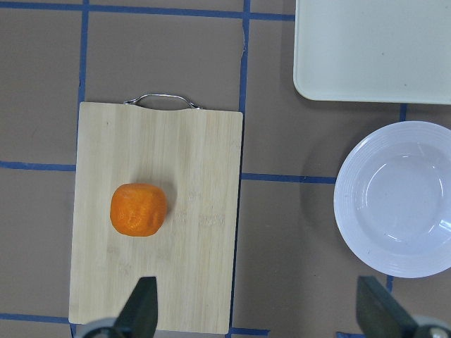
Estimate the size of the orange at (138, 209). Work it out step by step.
True span ≈ 7.3 cm
Edges: (110, 209), (166, 209)
Span in the image = 166 - 110 = 56 px
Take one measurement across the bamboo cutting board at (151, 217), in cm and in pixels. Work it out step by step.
True span ≈ 24.4 cm
Edges: (74, 213), (235, 223)
Span in the image = √((235 - 74)² + (223 - 213)²) = 161 px
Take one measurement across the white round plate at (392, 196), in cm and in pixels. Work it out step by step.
True span ≈ 21.3 cm
Edges: (392, 124), (392, 274)
Span in the image = 274 - 124 = 150 px
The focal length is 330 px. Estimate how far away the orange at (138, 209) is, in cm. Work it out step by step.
Depth = focal length · true span / span in the image = 330 · 7.3 / 56 = 43.0 cm
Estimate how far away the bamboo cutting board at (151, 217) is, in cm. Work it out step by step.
Depth = focal length · true span / span in the image = 330 · 24.4 / 161 = 50.0 cm
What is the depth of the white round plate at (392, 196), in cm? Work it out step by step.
Depth = focal length · true span / span in the image = 330 · 21.3 / 150 = 46.9 cm
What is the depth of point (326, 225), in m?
0.496
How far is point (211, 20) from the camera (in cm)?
48.8
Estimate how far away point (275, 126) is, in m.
0.491
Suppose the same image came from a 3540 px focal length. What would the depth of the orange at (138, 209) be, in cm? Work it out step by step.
Depth = focal length · true span / span in the image = 3540 · 7.3 / 56 = 461.5 cm
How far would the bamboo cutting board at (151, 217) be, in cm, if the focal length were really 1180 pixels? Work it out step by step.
Depth = focal length · true span / span in the image = 1180 · 24.4 / 161 = 178.8 cm
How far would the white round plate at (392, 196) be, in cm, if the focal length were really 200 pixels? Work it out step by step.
Depth = focal length · true span / span in the image = 200 · 21.3 / 150 = 28.4 cm
